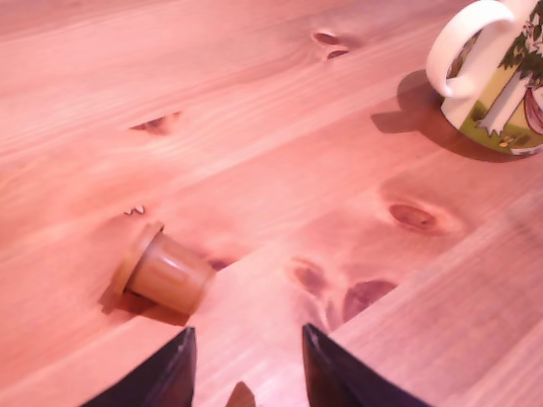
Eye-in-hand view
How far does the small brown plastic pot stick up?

It's 2.9 cm tall.

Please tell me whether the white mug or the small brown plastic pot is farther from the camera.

The white mug is further.

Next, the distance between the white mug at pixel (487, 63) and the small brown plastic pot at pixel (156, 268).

Roughly 20.2 cm.

